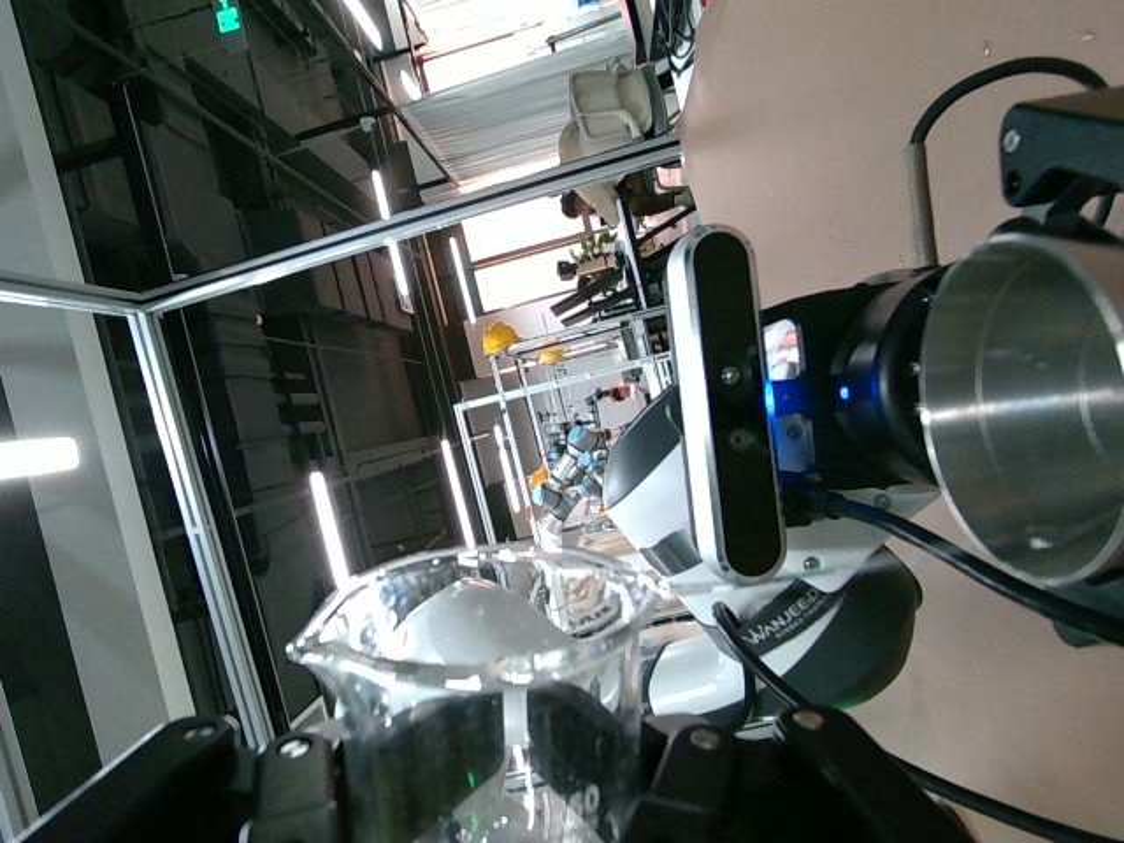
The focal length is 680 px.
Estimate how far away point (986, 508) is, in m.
0.175
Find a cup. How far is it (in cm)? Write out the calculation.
Location: (478, 668)
Opposite edges: (334, 695), (640, 695)
Size in the image = 640 − 334 = 306 px
Real size ≈ 4.7 cm
Depth = focal length × real size / size in the image = 680 × 4.7 / 306 = 10.4 cm
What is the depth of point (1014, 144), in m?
0.171
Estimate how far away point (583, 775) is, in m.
0.098
